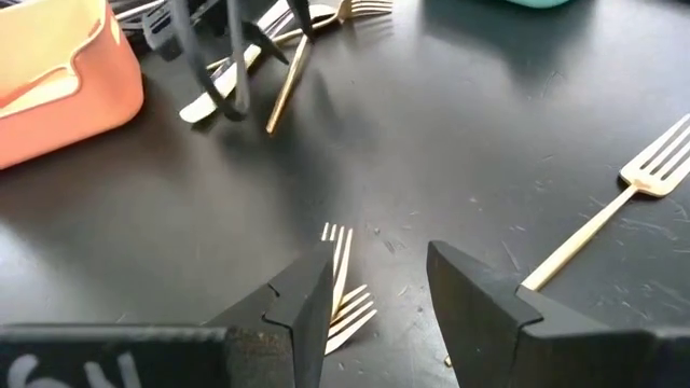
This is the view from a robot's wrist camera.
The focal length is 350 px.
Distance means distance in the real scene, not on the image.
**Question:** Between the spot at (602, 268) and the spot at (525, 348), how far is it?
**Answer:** 17.3 centimeters.

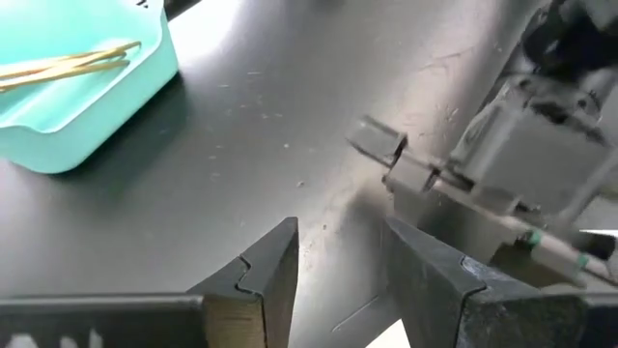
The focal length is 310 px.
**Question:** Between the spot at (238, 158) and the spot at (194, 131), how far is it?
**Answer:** 5.8 centimeters.

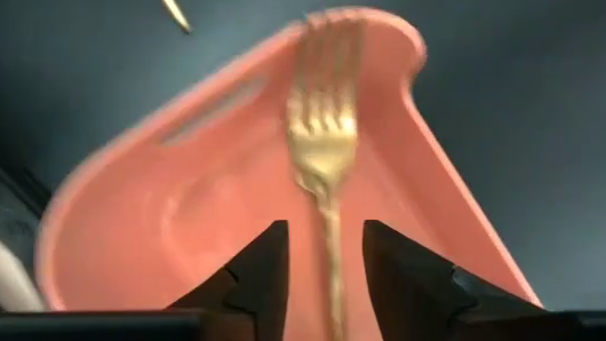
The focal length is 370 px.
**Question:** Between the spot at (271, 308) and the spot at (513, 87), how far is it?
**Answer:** 20.9 centimeters.

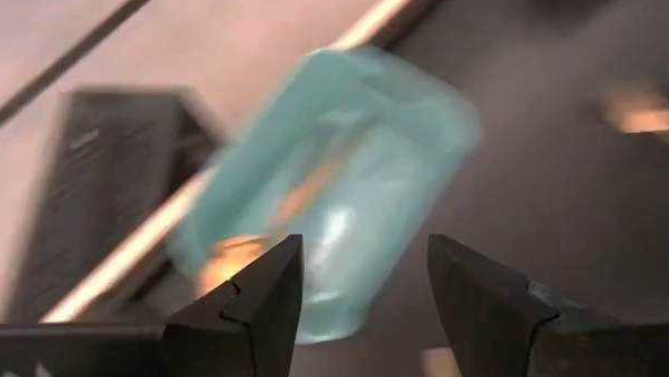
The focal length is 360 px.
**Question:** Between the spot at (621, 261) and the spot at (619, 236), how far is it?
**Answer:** 2.1 centimeters.

